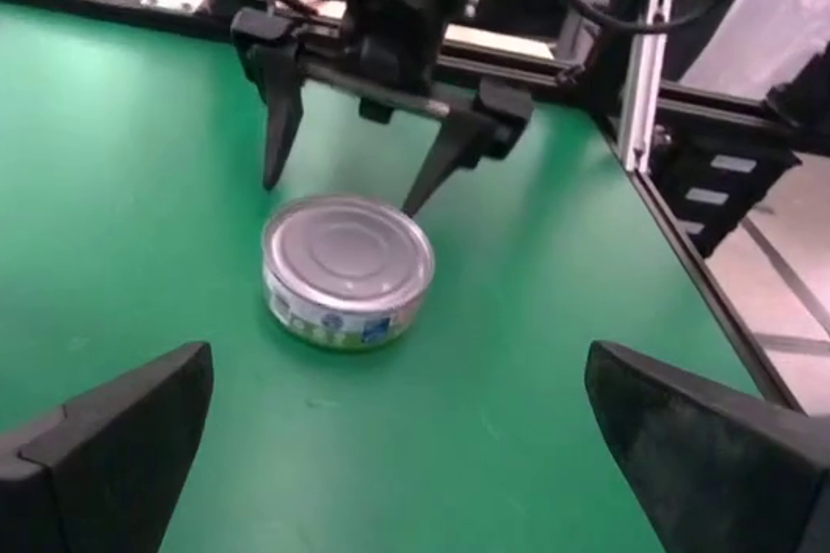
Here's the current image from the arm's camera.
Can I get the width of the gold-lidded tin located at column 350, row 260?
8.3 centimeters
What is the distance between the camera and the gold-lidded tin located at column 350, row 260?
24.9 centimeters
